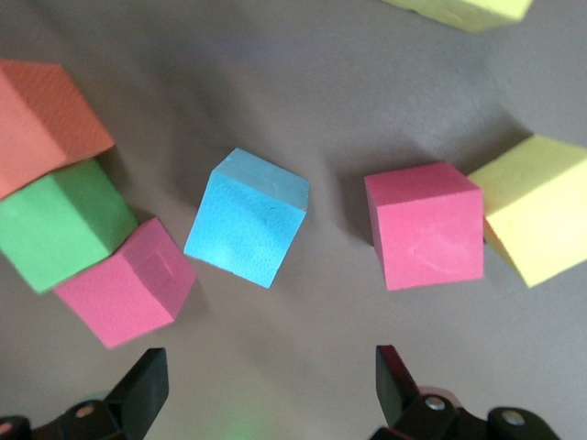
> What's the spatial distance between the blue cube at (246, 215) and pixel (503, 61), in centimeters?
19.1 centimeters
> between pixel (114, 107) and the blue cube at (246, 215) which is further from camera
pixel (114, 107)
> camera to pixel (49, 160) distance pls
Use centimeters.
20.1 centimeters
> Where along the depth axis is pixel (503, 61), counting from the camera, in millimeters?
225 millimeters
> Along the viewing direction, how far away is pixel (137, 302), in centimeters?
23.6 centimeters
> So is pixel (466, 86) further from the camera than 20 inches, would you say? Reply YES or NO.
NO
